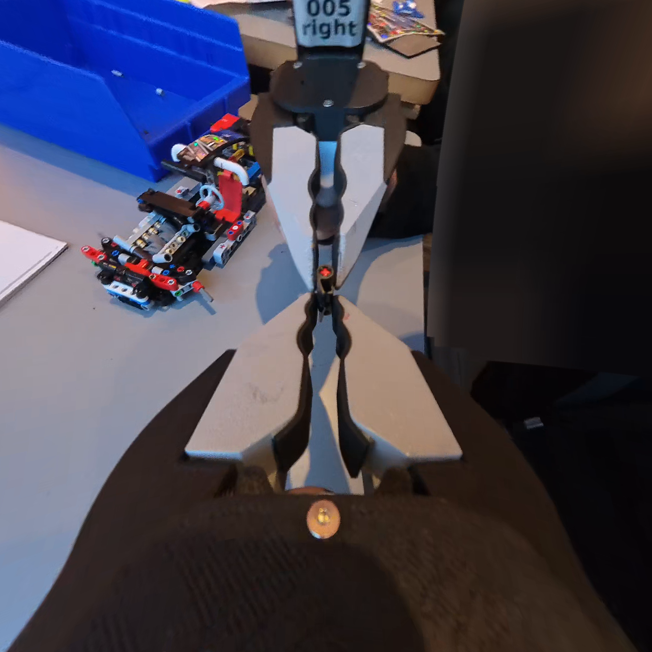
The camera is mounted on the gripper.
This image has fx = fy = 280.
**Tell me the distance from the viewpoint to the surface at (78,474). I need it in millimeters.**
180 millimeters.

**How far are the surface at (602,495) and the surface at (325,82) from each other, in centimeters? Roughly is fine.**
33 centimeters.

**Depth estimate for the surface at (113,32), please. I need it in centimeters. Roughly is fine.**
39 centimeters.

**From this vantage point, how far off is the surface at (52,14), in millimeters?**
376 millimeters.

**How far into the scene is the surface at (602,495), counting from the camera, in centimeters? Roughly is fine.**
20 centimeters.

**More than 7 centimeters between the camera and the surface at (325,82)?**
Yep.

